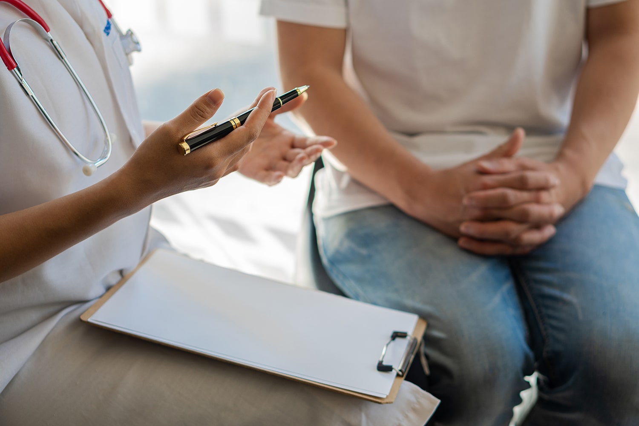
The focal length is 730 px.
the clipboard metal clip at x=404, y=357 camera depth: 67.0 centimeters
the black and gold pen at x=229, y=124 camera depth: 61.4 centimeters
the white clipboard paper camera depth: 70.1 centimeters
